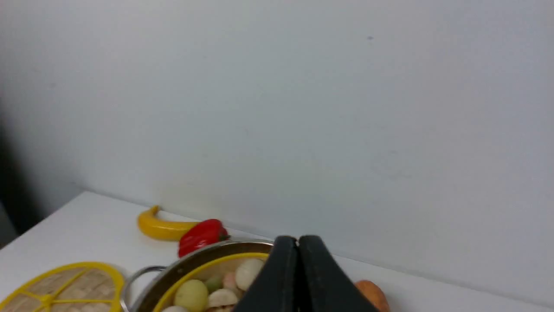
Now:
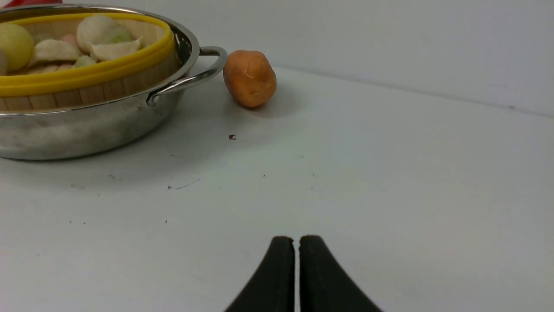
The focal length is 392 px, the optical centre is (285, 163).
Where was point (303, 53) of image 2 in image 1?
[417, 258]
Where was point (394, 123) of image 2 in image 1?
out of view
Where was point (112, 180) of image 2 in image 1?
out of view
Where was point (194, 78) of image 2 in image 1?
out of view
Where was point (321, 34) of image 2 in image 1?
[433, 248]
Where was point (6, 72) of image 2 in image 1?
out of view
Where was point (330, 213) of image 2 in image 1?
out of view
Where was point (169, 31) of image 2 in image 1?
hidden
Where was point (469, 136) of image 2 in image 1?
out of view
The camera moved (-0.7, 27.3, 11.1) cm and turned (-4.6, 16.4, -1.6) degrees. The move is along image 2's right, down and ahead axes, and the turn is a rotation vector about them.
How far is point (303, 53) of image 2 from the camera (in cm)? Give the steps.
In image 1: (417, 258)
Lens distortion: small
With the camera's turn undone = (417, 258) rotated by (4.6, -16.4, 1.6) degrees = (297, 223)
Parallax in y = 223 − 53 = 170 px
Pixels from centre = 223 − 163 = 60 px
Depth = (focal length × move down − pixels from centre × move ahead) ÷ parallax = (392 × 27.3 − 60 × 11.1) ÷ 170 = (10701.6 − 666) ÷ 170 = 10035.6 ÷ 170 = 59.0 cm
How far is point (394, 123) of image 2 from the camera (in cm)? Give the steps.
In image 1: out of view, so can't triangulate
Depth ≈ 48.1 cm
